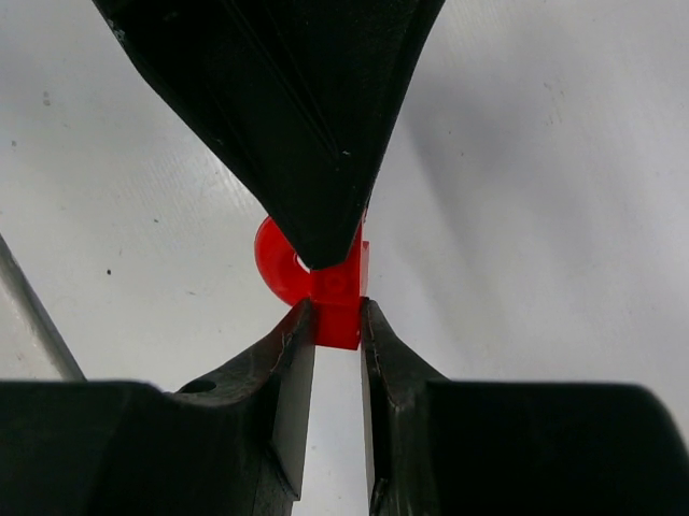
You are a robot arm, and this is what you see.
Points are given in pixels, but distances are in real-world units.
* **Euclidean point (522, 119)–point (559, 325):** 139 millimeters.
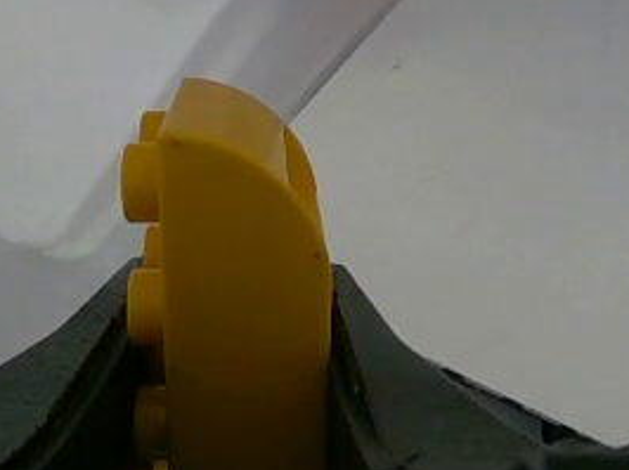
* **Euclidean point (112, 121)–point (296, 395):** 135 millimeters.
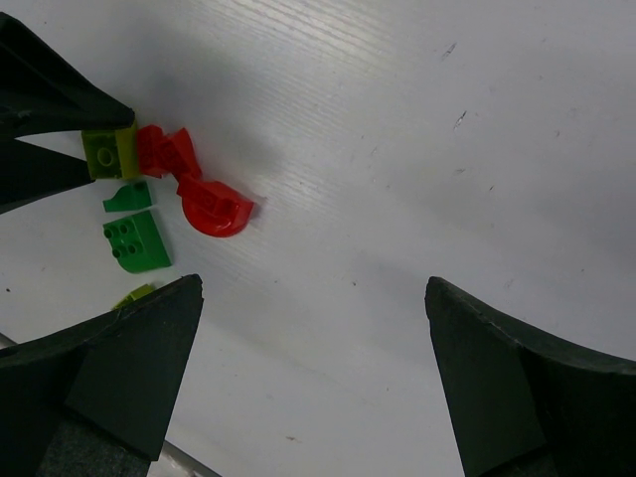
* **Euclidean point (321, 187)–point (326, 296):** 78 millimeters.
